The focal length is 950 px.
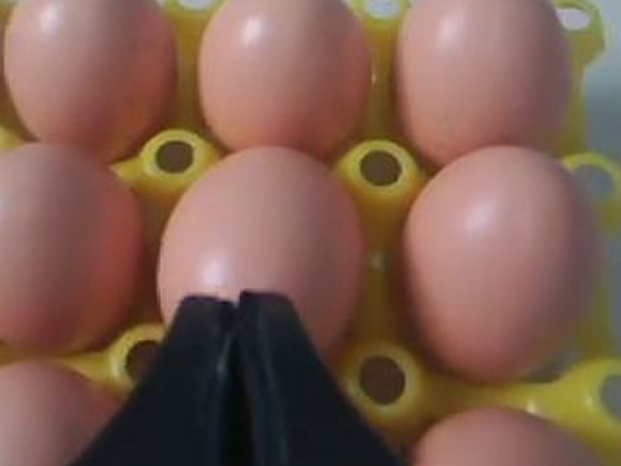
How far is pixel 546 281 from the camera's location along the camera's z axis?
19.3 cm

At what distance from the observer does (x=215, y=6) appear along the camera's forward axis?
241 millimetres

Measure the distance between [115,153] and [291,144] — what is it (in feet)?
0.144

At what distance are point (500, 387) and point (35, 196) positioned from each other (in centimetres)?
10.5

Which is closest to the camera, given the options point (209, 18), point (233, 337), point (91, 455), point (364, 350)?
point (91, 455)

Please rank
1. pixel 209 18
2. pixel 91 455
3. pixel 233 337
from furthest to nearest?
1. pixel 209 18
2. pixel 233 337
3. pixel 91 455

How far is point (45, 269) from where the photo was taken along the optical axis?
0.192 m

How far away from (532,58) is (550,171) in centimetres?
2.9

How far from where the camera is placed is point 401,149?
22.2 centimetres

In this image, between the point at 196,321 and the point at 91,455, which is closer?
the point at 91,455

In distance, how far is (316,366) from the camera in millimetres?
100

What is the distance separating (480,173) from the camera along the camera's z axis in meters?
0.200

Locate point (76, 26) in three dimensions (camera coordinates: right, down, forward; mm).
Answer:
(-53, -47, 210)

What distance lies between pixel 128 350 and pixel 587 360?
0.096 metres

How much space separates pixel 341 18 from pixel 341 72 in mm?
13

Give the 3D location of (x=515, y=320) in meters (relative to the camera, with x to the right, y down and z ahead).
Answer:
(0.040, 0.017, 0.195)

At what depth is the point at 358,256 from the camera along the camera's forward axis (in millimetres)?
199

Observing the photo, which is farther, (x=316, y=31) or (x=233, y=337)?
(x=316, y=31)

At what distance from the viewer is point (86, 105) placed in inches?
8.45

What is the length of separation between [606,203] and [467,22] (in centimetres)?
5.1

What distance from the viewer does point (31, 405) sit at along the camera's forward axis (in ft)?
0.592

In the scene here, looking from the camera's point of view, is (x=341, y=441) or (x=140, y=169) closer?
(x=341, y=441)

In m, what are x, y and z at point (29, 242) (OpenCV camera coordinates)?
(-0.056, 0.002, 0.191)
